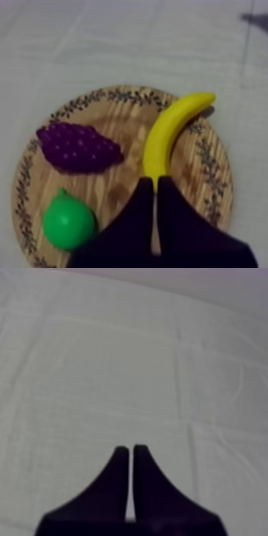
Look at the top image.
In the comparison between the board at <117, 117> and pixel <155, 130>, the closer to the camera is pixel <155, 130>.
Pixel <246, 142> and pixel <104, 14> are 400 mm apart.
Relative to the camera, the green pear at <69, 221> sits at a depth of 315 mm.
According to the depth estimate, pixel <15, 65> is 568 mm from the camera.
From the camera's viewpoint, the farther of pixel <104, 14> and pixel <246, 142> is pixel <104, 14>.
